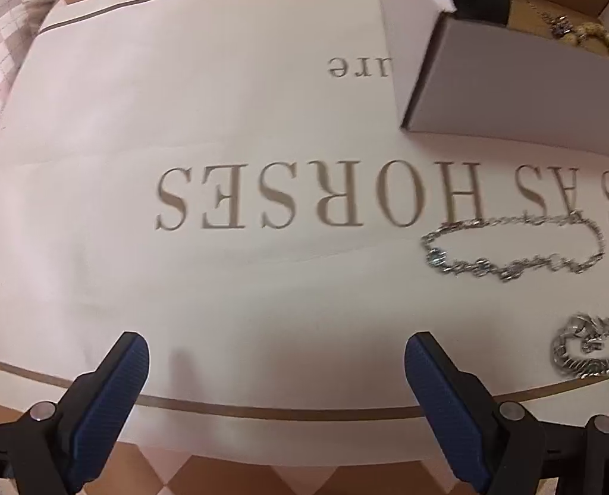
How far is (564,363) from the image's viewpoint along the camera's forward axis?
5.10 inches

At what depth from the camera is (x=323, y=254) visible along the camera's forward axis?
144mm

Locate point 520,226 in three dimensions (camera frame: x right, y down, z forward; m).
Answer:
(0.096, -0.008, 0.142)

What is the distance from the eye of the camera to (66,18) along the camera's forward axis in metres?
0.180

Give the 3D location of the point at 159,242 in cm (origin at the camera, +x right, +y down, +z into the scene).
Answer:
(-6.2, -0.2, 14.8)

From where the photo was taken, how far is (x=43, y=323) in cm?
14.3

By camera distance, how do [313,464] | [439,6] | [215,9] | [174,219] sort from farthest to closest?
[215,9]
[174,219]
[313,464]
[439,6]

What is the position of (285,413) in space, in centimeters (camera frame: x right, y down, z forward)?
(-0.7, 6.5, 13.3)

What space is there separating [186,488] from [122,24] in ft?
0.837

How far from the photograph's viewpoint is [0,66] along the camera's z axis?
0.191 metres

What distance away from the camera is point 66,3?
0.604 feet

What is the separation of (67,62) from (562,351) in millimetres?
314

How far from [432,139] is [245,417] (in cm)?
14.1

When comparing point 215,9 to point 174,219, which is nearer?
point 174,219

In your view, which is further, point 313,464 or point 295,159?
point 295,159

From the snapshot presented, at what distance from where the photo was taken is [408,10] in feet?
0.365

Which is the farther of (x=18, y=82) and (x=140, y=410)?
(x=18, y=82)

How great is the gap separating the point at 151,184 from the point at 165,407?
0.098 m

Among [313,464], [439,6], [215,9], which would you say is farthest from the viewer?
[215,9]

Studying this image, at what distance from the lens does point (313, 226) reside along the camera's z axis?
0.146m

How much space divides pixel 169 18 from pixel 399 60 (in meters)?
0.135

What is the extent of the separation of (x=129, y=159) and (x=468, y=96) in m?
0.150

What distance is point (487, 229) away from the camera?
14.2 cm
